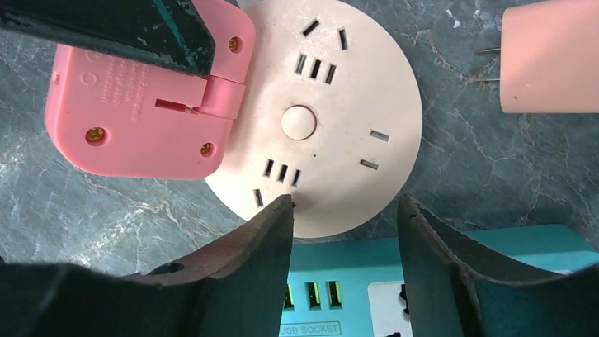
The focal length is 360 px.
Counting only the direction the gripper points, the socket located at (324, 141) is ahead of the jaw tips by 1.7 centimeters.
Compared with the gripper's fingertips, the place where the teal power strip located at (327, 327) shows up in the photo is lower.
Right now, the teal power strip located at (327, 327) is 5.9 centimeters from the gripper tips.
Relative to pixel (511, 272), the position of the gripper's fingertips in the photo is higher.
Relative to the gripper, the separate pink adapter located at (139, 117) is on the left.
